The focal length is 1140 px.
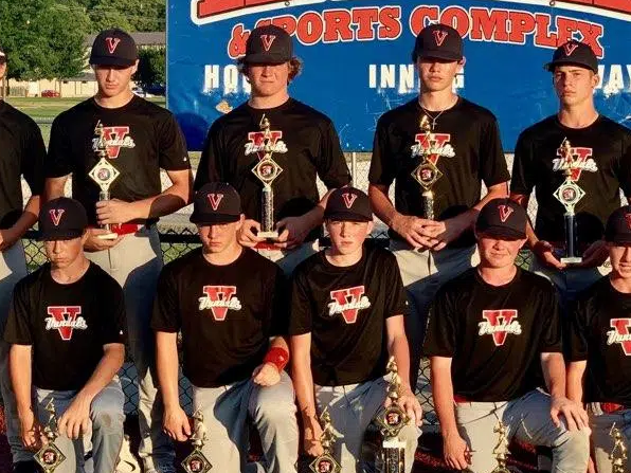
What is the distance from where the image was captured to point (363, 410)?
534 centimetres

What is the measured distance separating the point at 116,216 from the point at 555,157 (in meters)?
2.17

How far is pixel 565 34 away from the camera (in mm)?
8225

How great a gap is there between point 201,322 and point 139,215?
2.27 ft

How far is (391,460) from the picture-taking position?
16.2ft

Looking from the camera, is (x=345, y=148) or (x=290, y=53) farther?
(x=345, y=148)

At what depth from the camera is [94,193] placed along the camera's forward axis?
586cm

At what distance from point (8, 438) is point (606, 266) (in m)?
3.16

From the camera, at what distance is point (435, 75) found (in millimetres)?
5565

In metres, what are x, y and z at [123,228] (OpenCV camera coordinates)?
(-0.98, -0.04, 5.85)

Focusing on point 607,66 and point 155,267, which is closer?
point 155,267

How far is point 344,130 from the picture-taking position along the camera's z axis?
8.74 m

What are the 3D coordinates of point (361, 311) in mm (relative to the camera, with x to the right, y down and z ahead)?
(218, 355, 5377)

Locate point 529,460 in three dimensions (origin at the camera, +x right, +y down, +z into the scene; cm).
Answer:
(115, 121, 608)

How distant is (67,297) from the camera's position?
557 centimetres

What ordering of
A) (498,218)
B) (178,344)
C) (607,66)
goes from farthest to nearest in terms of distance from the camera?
(607,66), (178,344), (498,218)

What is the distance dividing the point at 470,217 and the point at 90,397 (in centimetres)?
203

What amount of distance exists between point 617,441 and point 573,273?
99 cm

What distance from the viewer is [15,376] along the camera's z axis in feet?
18.2

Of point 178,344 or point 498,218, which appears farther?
point 178,344

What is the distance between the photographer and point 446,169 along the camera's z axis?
18.5ft

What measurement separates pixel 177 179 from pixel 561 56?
2041 mm

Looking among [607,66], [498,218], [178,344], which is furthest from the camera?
[607,66]
